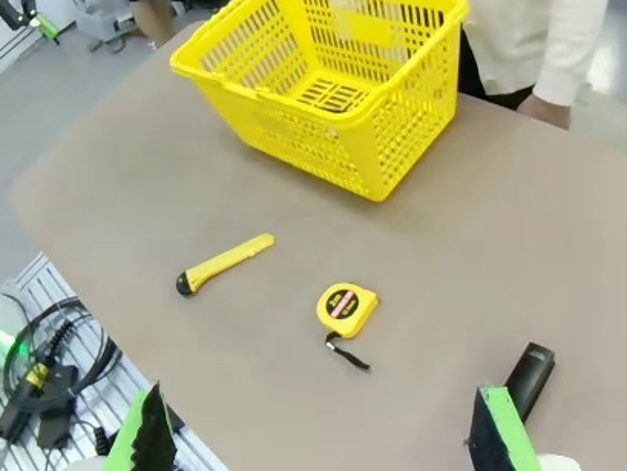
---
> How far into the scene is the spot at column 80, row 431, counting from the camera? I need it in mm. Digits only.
822
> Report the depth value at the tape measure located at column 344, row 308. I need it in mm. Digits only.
623
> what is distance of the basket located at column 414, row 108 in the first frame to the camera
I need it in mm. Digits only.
645
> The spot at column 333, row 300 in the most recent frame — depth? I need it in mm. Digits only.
636
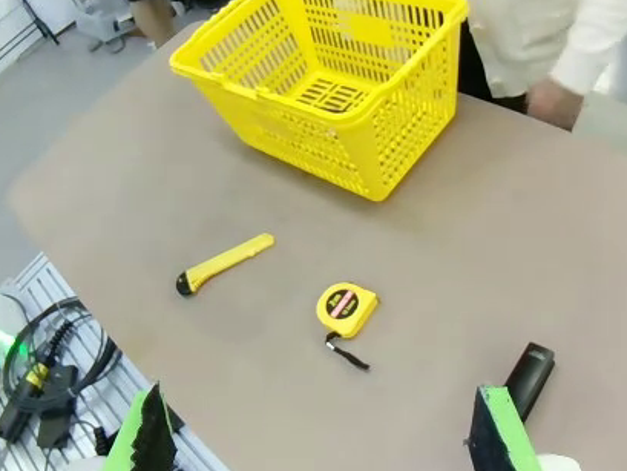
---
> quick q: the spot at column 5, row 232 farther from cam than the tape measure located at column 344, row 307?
Yes.
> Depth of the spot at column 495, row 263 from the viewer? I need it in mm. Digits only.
617
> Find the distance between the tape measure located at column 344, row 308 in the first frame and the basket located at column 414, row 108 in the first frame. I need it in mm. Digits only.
251
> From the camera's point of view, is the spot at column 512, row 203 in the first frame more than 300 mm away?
Yes.
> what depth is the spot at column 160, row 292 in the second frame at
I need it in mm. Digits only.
752
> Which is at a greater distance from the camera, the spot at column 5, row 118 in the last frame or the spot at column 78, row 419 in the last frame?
spot at column 5, row 118 in the last frame
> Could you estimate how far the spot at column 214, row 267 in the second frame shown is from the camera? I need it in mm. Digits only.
731
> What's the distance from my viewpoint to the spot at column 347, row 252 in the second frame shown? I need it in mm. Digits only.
692
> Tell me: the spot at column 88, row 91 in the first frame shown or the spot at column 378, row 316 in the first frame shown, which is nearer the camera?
spot at column 378, row 316 in the first frame shown
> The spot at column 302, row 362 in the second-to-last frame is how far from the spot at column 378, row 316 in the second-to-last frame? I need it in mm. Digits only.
102
